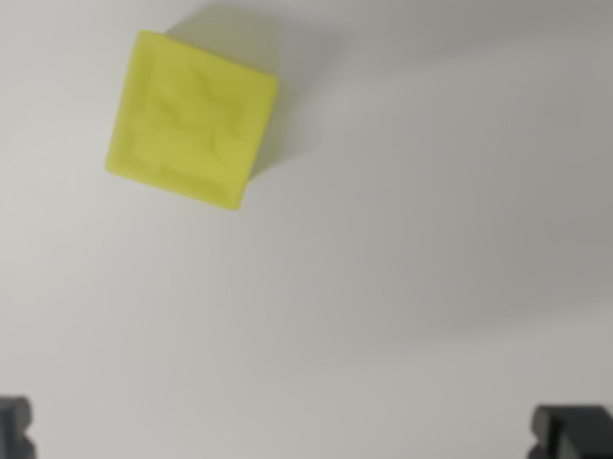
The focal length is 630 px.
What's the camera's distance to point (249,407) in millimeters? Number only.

331

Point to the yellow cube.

(192,119)

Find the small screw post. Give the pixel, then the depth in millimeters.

not in view

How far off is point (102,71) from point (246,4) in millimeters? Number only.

70

